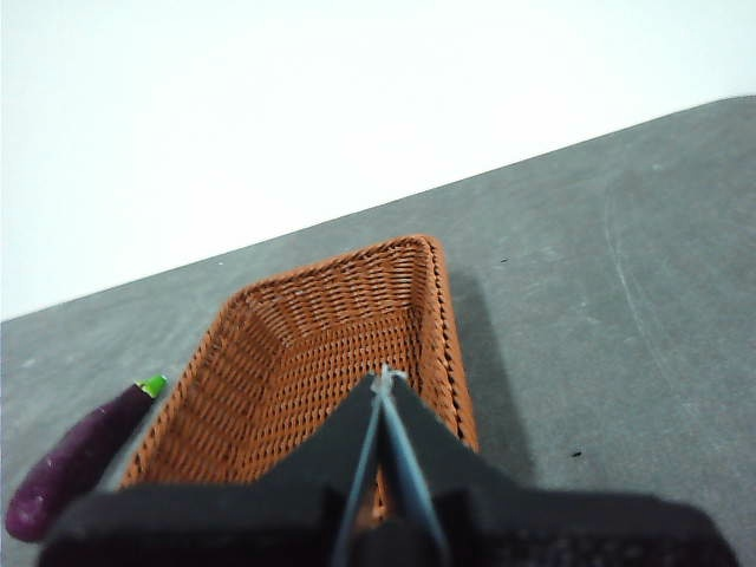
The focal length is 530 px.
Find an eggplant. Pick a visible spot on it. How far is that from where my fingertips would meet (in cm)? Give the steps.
Where the fingertips would meet: at (386, 384), depth: about 13.4 cm
Eggplant: at (69, 471), depth: about 37.8 cm
Ahead = object depth - fingertip depth = 37.8 - 13.4 = 24.4 cm
Right of the fingertips: about -22.5 cm
Down from the fingertips: about 10.9 cm
Total distance = sqrt(ahead^2 + right^2 + down^2) = sqrt(24.4^2 + (-22.5)^2 + 10.9^2) = 34.9 cm
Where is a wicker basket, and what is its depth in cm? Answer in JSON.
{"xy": [295, 337], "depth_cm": 47.3}
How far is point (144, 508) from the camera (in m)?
0.054
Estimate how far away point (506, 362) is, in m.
0.371
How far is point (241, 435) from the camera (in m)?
0.376
